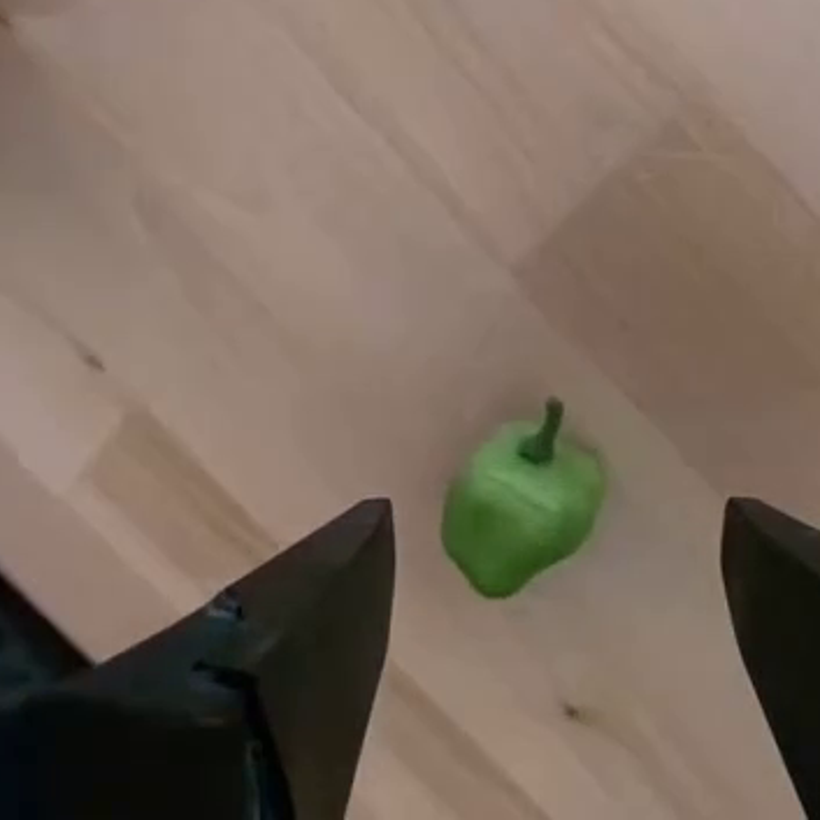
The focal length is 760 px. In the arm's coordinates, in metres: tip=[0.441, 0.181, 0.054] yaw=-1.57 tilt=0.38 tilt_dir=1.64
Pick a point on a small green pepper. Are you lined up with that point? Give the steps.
Small green pepper: at (523, 500)
Going straight down, the gripper lands at: (649, 402)
Error right in the picture ≈ -0.018 m
Error up in the picture ≈ -0.013 m
Picture right, in the arm's axes = (cos(yaw), sin(yaw)) = (cos(-1.57), sin(-1.57)) = (0.001, -1.000)
Picture up, in the arm's axes = (-sin(yaw), cos(yaw)) = (1.000, 0.001)
Move = error right × picture right + error up × picture up = -0.018 × (0.001, -1.000) + (-0.013) × (1.000, 0.001) = (-0.013, 0.018) m
New position = tip + move = (0.441, 0.181) + (-0.013, 0.018) = (0.428, 0.199) m
Length of the move = √((-0.013)² + 0.018²) = 0.022 m
Lined up (within 0.02 m)? 0.022 ≥ 0.02, so no
